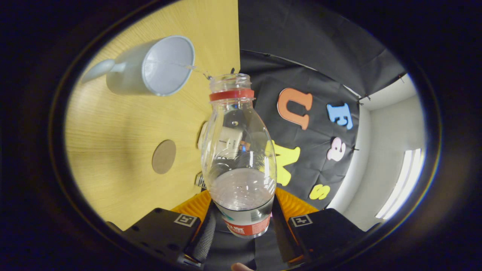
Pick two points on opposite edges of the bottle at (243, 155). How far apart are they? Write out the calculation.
True size: about 5.7 cm
Opposite edges: (201, 159), (274, 153)
Apparent size = sqrt((274 - 201)^2 + (159 - 153)^2) = 73 px
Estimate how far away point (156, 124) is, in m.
0.24
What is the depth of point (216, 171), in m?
0.09
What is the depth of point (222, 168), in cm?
8.3
